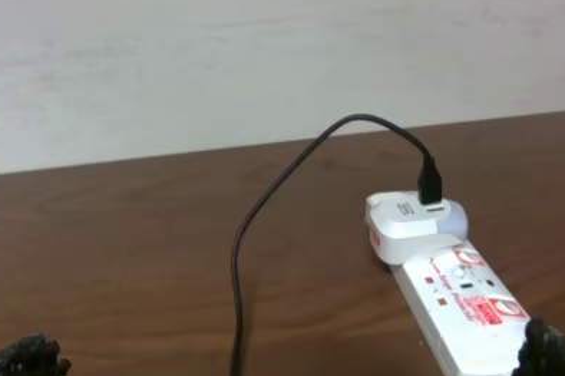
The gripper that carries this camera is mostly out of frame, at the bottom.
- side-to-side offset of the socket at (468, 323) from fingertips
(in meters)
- 0.117 meters to the right.
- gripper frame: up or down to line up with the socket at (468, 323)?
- Down.
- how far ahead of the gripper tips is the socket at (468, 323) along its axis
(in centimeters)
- Approximately 15.7 centimeters.
